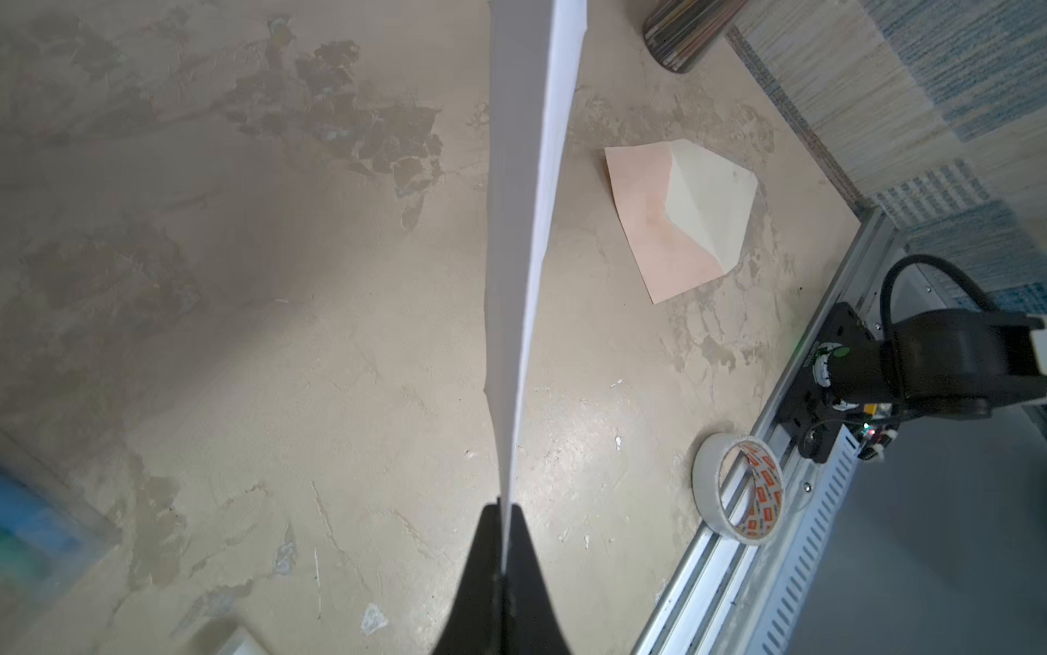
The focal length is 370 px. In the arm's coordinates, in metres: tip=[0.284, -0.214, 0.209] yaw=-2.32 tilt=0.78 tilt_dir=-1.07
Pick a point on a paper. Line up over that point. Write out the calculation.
Paper: at (685, 194)
Where the gripper would land: (420, 461)
Offset right in the picture ≈ 0.288 m
Offset up in the picture ≈ 0.263 m
Picture right, in the arm's axes = (cos(yaw), sin(yaw)) = (cos(-2.32), sin(-2.32)) = (-0.681, -0.732)
Picture up, in the arm's axes = (-sin(yaw), cos(yaw)) = (0.732, -0.681)
Move = offset right × picture right + offset up × picture up = 0.288 × (-0.681, -0.732) + 0.263 × (0.732, -0.681) = (-0.004, -0.390) m
Target = tip + move = (0.284, -0.214) + (-0.004, -0.390) = (0.280, -0.604) m
Length of the move = √((-0.004)² + (-0.390)²) = 0.390 m
Lined up before moving (within 0.02 m)? 0.390 ≥ 0.02, so no
